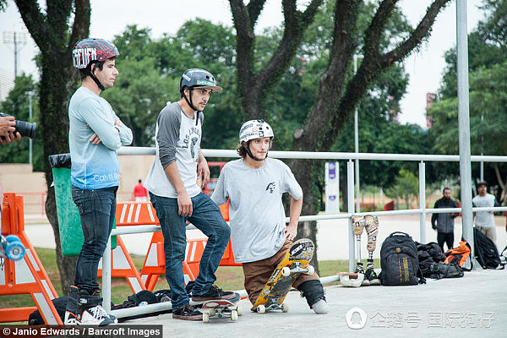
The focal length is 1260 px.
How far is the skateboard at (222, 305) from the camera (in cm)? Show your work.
Edges: (201, 309), (242, 309)
True size ≈ 30.7 cm
Size in pixels = 242 - 201 = 41 px
Distance from the camera = focal length × true size / size in pixels = 1260 × 30.7 / 41 = 943.5 cm
